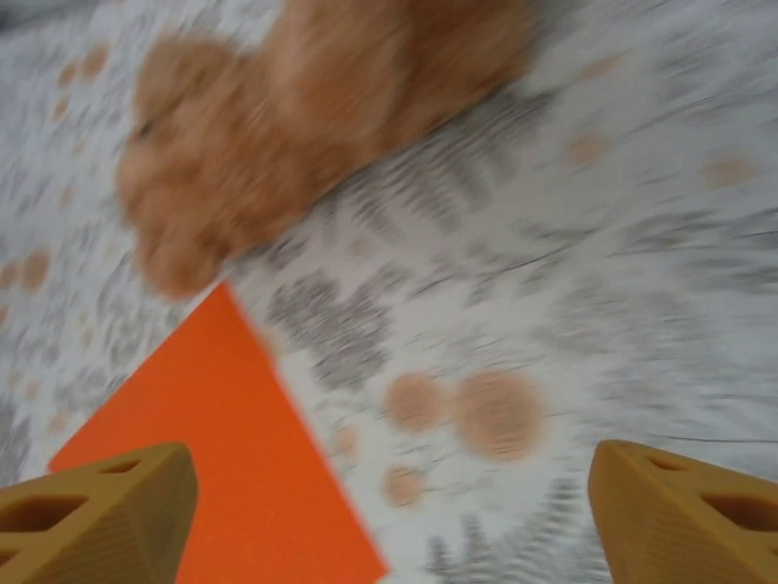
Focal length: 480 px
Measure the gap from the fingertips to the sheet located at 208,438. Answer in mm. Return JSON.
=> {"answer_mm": 225}
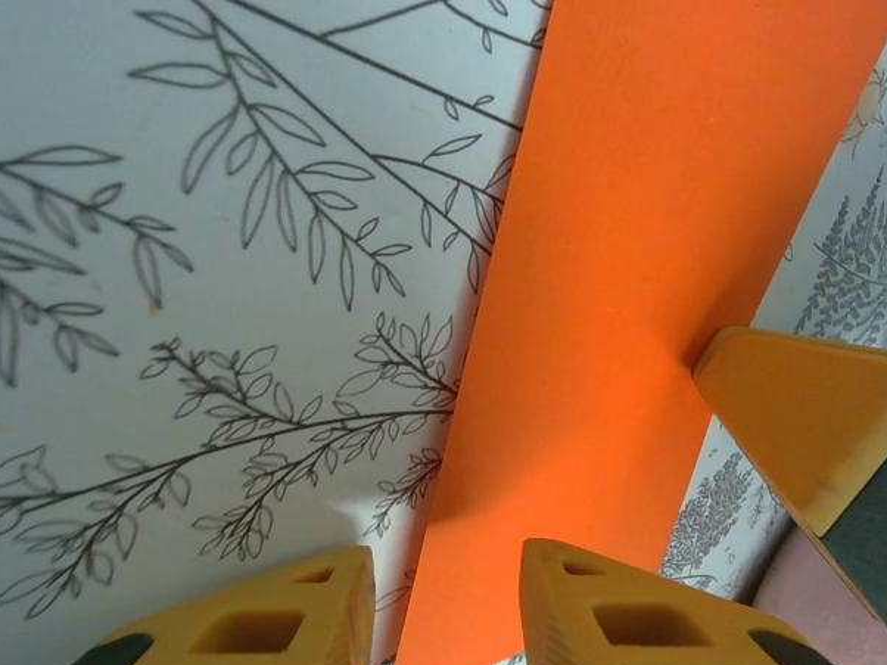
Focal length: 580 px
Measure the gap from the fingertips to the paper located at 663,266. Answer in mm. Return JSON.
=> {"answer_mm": 71}
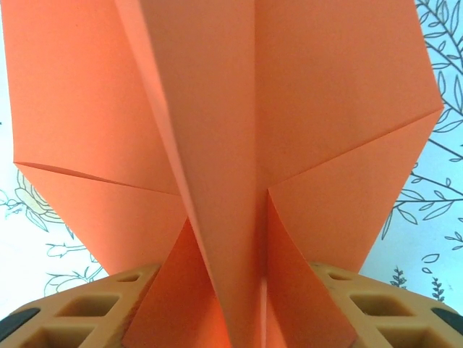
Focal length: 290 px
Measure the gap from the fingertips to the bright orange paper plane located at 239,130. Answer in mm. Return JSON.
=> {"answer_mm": 49}
